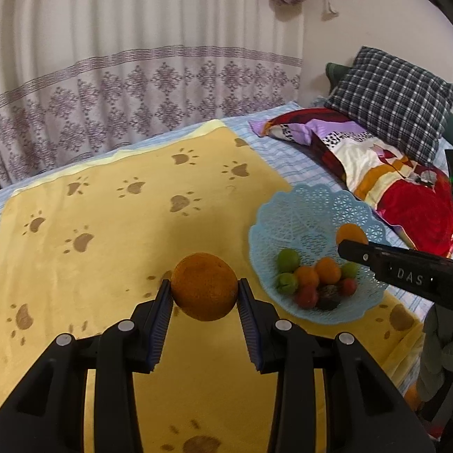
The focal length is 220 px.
Side to side, the width of the rough orange located at (x=204, y=286) is about 3.5 cm.
Along the camera's viewing axis, the yellow paw-print blanket located at (x=102, y=244) is 32.6 cm out.
Measured from the camera, the farther of the fruit-filled blue basket located at (x=314, y=212) and the rough orange located at (x=204, y=286) is the fruit-filled blue basket.
